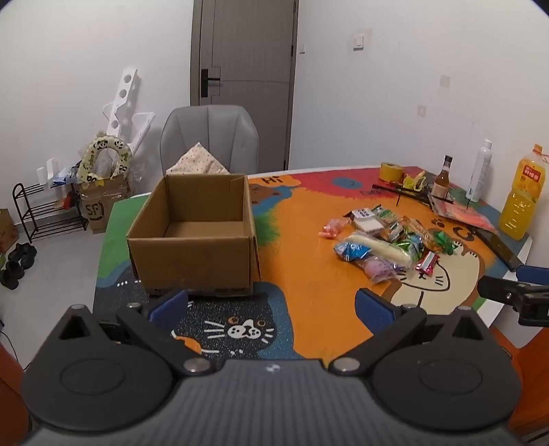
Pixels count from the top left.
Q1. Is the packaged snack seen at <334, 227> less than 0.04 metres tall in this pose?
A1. Yep

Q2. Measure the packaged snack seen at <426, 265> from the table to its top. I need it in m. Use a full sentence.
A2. In this pose, the height of the packaged snack seen at <426, 265> is 0.019 metres.

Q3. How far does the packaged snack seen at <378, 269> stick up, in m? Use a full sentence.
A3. In this pose, the height of the packaged snack seen at <378, 269> is 0.026 metres.

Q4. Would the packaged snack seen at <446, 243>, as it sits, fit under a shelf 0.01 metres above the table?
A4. Nope

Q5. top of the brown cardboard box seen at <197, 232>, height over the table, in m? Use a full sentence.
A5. Measured up from the table, the highest point of the brown cardboard box seen at <197, 232> is at 0.101 metres.

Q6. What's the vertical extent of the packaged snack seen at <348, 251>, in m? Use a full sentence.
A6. In this pose, the height of the packaged snack seen at <348, 251> is 0.032 metres.

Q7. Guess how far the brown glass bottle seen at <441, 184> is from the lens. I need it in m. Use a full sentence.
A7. The distance between the lens and the brown glass bottle seen at <441, 184> is 0.656 metres.

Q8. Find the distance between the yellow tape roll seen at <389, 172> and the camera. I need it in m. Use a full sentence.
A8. The camera sees the yellow tape roll seen at <389, 172> at a depth of 0.757 metres.

